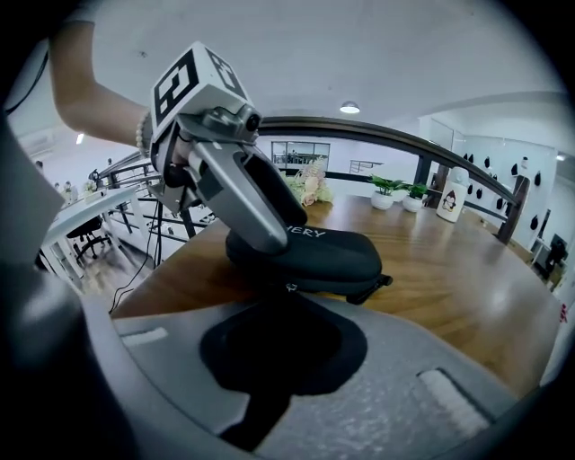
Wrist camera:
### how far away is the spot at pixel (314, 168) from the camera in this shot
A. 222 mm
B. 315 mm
B.

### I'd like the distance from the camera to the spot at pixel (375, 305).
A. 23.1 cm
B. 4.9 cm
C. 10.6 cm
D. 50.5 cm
C.

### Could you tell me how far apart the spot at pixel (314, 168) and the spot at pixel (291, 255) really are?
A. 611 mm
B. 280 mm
B.

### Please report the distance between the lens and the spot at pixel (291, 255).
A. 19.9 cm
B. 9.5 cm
B.

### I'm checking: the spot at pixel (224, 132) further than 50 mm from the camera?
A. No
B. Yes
B.

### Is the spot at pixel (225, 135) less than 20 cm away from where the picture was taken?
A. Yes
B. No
A.

